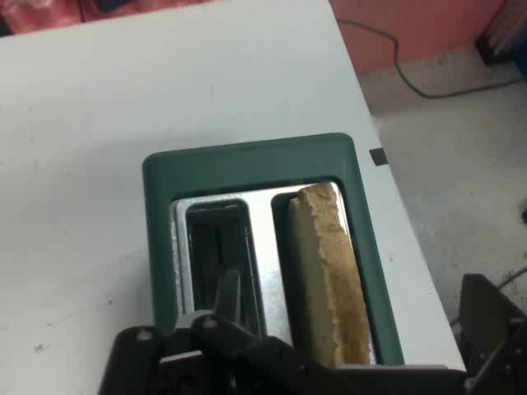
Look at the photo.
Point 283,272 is fifteen centimetres above the table.
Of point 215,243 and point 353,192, point 353,192 is higher.
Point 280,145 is seventeen centimetres above the table.
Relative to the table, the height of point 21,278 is zero centimetres.
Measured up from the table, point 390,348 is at sixteen centimetres.
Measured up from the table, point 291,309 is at sixteen centimetres.
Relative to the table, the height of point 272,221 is sixteen centimetres.
